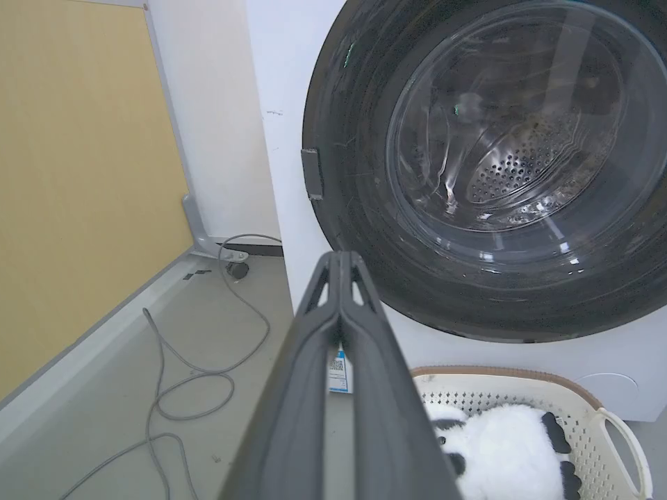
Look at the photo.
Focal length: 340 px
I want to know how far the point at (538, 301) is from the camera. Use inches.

roughly 16.6in

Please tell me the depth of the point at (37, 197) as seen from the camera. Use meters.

roughly 0.672m

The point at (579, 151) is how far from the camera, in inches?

roughly 15.8in

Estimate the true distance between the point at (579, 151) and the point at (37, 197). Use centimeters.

roughly 93.1cm

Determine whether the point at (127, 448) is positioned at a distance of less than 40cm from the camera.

no

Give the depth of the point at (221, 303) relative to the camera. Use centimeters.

roughly 100.3cm

